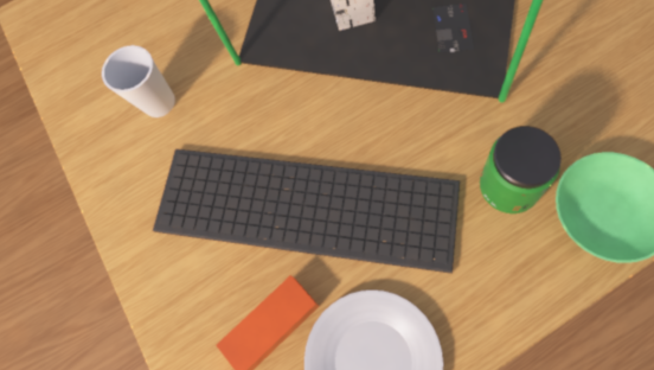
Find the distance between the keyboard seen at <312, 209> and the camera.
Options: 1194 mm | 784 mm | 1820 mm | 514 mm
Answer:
784 mm
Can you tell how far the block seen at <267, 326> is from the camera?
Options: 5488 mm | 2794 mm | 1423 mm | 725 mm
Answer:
725 mm
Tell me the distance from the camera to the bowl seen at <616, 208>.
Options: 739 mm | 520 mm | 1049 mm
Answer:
739 mm
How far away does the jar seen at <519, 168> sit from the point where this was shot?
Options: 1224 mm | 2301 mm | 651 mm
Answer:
651 mm
